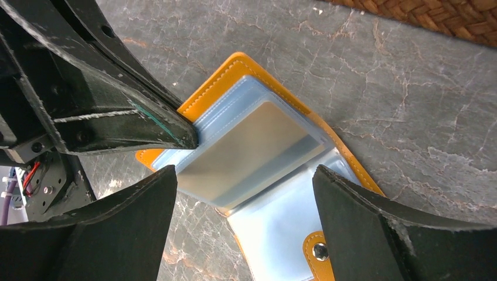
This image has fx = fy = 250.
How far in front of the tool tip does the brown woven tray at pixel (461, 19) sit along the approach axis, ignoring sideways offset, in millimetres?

Approx. 53 mm.

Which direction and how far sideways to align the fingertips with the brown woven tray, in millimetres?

Approximately 115 mm to the right.

